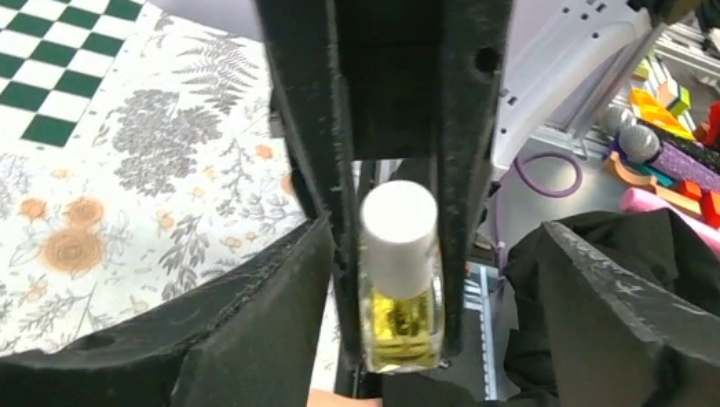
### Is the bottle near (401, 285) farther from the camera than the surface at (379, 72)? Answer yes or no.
no

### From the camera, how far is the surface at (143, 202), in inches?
approximately 23 in

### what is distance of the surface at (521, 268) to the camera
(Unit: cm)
approximately 62 cm

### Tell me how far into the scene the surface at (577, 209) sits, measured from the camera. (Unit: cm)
approximately 76 cm

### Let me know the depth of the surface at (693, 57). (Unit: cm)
approximately 117 cm

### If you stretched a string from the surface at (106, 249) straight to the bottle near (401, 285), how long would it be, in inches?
approximately 18 in

